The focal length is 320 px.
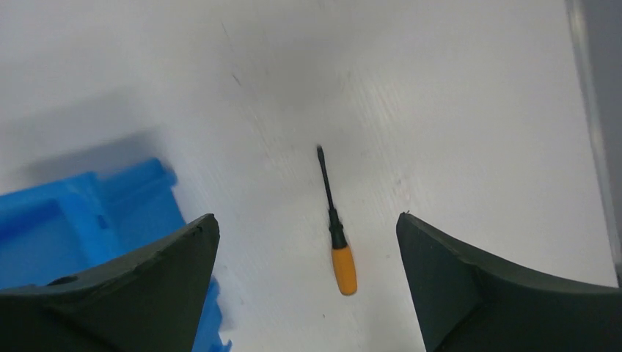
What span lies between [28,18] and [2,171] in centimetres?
15.9

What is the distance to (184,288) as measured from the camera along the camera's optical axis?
106 millimetres

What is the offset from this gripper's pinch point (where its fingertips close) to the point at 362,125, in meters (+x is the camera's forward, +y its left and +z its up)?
(0.159, -0.051, 0.070)

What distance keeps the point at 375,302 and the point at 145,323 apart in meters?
0.321

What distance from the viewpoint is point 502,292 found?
0.066m

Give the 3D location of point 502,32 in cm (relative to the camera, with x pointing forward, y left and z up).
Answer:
(28.3, -17.3, 13.2)

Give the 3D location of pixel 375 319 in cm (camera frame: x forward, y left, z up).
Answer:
(36.9, -7.5, -16.4)

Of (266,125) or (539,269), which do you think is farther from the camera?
(539,269)

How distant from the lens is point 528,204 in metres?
0.322

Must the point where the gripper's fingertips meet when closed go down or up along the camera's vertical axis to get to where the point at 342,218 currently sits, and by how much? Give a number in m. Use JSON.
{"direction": "down", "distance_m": 0.024}

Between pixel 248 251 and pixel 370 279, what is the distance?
13.9cm

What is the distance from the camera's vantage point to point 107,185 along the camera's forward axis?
240 mm

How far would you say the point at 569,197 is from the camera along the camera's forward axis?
0.320 m

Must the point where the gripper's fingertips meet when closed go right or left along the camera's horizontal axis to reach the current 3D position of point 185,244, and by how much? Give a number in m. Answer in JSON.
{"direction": "left", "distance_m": 0.041}

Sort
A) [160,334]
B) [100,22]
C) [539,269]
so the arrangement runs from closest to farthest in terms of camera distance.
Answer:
[160,334]
[100,22]
[539,269]

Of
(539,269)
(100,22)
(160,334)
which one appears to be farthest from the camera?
(539,269)

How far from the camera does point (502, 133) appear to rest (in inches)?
12.01

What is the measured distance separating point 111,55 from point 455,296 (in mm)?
345

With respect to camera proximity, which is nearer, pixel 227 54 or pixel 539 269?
pixel 227 54

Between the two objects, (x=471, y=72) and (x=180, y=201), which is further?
(x=180, y=201)

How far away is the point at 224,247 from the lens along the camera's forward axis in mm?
350

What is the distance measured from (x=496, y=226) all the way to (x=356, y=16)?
0.833 ft

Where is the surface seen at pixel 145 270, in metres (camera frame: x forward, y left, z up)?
(0.082, 0.043, -0.024)

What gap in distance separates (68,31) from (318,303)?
37.4 centimetres

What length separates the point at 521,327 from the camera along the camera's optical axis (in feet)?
0.201

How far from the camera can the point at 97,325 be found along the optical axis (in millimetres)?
63

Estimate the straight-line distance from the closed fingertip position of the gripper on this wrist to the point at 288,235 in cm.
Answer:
20.0
